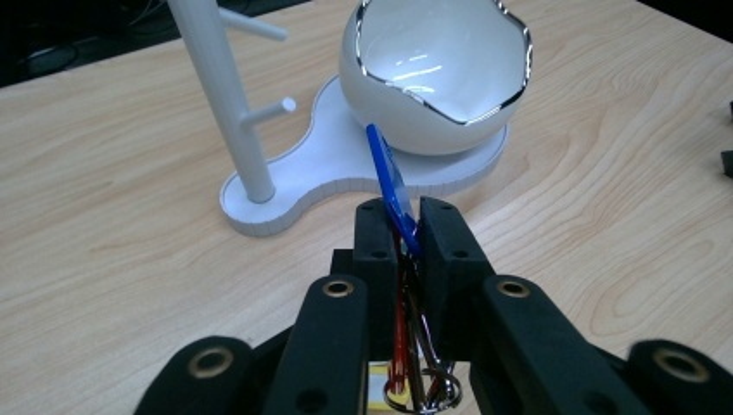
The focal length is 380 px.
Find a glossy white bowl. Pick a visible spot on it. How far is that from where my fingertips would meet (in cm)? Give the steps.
Where the fingertips would meet: pixel (398, 232), depth: about 11.4 cm
Glossy white bowl: pixel (436, 59), depth: about 31.2 cm
Forward = object depth - fingertip depth = 31.2 - 11.4 = 19.8 cm
Right of the fingertips: about 4.9 cm
Down from the fingertips: about -13.1 cm
Total distance = sqrt(forward^2 + right^2 + down^2) = sqrt(19.8^2 + 4.9^2 + (-13.1)^2) = 24.2 cm
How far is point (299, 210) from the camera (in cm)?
27.2
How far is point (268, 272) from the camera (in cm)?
25.0
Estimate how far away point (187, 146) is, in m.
0.32
